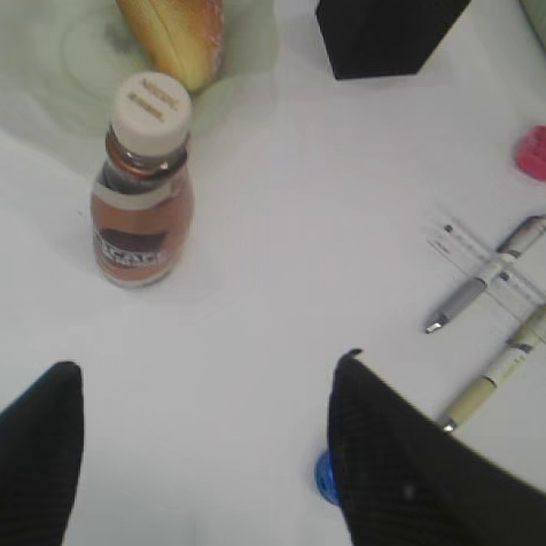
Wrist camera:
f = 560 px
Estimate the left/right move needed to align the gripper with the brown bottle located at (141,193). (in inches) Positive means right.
-1

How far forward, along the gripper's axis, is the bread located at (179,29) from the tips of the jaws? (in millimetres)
309

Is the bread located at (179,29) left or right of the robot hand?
left

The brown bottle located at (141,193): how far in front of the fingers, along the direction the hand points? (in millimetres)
152

